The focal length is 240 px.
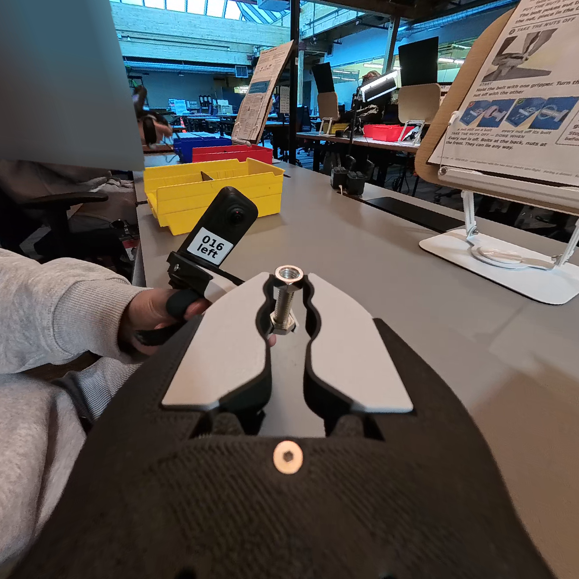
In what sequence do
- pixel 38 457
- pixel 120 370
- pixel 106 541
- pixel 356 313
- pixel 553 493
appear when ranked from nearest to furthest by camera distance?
pixel 106 541 → pixel 356 313 → pixel 553 493 → pixel 38 457 → pixel 120 370

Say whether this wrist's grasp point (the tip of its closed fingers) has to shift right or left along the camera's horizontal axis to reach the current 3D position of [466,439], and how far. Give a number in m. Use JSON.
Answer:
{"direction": "right", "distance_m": 0.043}

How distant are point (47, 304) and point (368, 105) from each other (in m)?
3.074

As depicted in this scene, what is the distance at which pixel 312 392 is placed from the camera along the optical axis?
0.242ft

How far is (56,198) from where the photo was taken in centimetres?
78.6

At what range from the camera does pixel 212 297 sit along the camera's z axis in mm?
165

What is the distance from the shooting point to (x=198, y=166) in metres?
0.646

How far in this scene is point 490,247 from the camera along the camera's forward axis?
452 mm

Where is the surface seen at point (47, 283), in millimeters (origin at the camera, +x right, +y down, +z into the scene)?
(-231, -5, 231)

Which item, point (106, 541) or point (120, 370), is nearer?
point (106, 541)

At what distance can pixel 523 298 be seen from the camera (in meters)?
0.348

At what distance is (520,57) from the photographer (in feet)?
1.070

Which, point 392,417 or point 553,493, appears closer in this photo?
point 392,417

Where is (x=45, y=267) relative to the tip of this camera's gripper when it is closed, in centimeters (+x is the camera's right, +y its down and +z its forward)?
(-25.1, -1.6, 10.5)

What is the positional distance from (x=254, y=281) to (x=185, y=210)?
45.6cm

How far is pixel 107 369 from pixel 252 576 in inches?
16.25

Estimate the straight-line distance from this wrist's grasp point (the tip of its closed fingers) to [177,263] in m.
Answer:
0.097

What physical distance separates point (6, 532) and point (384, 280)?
436 mm

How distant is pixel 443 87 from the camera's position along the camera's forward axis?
7.672ft

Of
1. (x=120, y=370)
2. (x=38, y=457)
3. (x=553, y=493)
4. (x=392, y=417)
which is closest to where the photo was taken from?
(x=392, y=417)

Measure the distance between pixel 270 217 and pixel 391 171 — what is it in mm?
3822

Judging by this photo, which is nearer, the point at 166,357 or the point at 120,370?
the point at 166,357

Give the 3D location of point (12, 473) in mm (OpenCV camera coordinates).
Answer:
(-195, 130, 171)

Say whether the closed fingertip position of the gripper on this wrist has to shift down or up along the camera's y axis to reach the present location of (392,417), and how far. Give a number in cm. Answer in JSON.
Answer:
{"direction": "down", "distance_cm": 4.0}

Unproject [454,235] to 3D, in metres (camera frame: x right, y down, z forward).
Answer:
(0.348, -0.114, 0.514)

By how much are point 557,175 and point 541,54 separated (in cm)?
16.6

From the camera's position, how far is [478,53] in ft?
1.206
